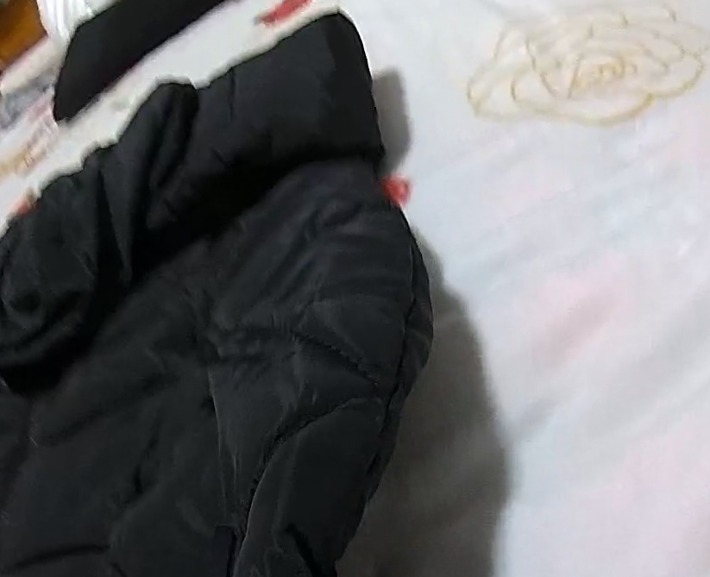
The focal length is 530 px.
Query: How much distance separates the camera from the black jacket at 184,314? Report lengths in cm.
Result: About 26.3cm.
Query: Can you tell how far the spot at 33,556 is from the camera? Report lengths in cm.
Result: About 17.3cm.
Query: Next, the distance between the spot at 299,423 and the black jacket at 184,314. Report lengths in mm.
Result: About 164mm.
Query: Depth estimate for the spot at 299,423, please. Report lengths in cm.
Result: About 11.9cm.
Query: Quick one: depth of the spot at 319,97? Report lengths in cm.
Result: About 31.2cm.
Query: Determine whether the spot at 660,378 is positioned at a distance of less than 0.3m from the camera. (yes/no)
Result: Yes.
